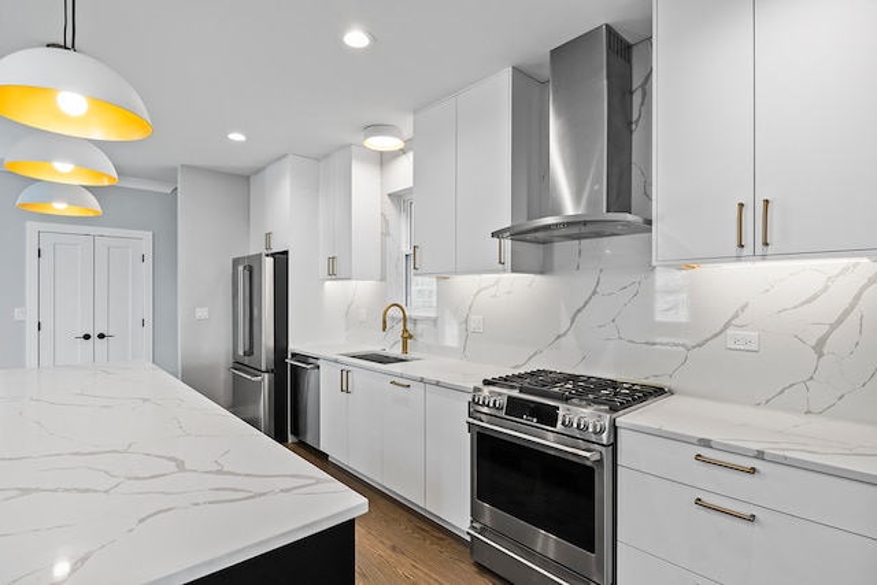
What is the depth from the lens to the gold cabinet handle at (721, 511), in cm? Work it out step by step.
Edges: (693, 500), (755, 519)
Actual size across the line of sight ≈ 20.3 cm
Size in pixels = √((755 − 693)² + (519 − 500)²) = 65 px
Focal length ≈ 460 px
Depth = focal length × actual size / size in pixels = 460 × 20.3 / 65 = 143.7 cm
